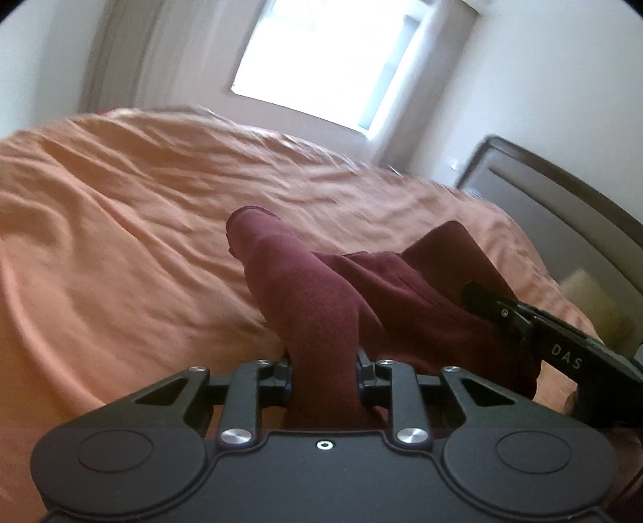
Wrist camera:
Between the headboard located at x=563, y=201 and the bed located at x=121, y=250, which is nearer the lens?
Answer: the bed
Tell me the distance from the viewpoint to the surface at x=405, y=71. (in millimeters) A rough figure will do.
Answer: around 2270 mm
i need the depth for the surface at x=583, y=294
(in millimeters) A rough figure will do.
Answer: around 900 mm
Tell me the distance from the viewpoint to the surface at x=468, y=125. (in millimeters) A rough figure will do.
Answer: around 2100 mm
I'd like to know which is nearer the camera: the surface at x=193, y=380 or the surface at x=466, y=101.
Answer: the surface at x=193, y=380
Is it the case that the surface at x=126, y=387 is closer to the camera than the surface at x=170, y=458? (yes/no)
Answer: no
